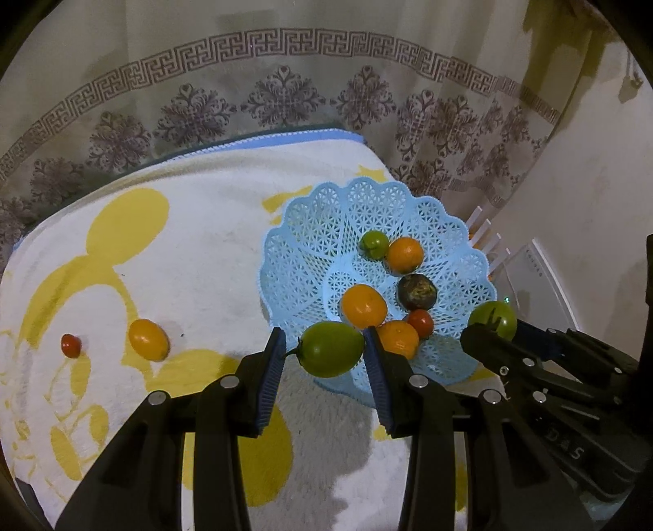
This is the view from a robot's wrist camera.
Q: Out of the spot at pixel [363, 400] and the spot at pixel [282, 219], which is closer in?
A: the spot at pixel [363, 400]
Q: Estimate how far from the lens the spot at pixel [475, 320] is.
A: 13.2 centimeters
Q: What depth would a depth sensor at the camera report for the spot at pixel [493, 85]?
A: 28.8 centimeters
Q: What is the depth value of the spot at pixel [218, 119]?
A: 34.4 centimeters
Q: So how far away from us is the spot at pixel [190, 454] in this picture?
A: 15.4 centimeters
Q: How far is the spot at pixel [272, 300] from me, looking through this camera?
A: 18.3 centimeters
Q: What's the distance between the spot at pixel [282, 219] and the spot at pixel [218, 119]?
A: 28.7 centimeters
